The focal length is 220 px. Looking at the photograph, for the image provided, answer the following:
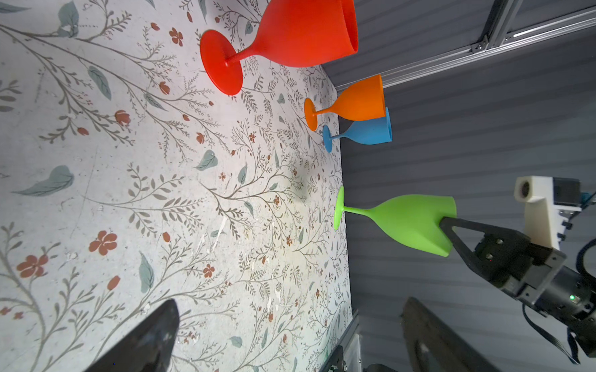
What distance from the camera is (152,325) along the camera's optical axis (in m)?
0.076

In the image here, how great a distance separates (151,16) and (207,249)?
225 millimetres

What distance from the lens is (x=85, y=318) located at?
0.489 feet

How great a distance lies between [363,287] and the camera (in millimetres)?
767

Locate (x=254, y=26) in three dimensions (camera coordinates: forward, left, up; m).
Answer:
(0.370, 0.073, 0.250)

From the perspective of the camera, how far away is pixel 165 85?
0.217m

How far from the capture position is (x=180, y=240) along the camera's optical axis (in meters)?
0.217

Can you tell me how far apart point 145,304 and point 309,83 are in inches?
21.11

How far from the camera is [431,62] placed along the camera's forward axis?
28.27 inches

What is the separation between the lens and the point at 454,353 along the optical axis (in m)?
0.068

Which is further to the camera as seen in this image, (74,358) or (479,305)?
(479,305)

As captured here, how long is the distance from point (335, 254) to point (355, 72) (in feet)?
1.855

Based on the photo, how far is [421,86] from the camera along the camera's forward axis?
747 mm

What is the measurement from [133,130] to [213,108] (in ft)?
0.332

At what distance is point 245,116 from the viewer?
325mm

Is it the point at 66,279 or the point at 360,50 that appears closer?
the point at 66,279

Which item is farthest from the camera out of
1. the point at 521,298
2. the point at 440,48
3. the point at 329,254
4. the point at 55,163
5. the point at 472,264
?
the point at 440,48

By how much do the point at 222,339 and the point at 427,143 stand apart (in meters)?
0.741

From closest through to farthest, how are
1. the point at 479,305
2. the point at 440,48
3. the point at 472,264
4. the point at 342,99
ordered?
the point at 472,264 → the point at 342,99 → the point at 479,305 → the point at 440,48

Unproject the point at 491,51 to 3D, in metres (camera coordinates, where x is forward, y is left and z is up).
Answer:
(0.661, -0.552, 0.361)

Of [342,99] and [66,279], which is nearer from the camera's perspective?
[66,279]

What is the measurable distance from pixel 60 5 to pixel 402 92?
0.827m

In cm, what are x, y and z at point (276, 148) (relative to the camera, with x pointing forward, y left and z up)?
(39.4, 3.9, 6.2)
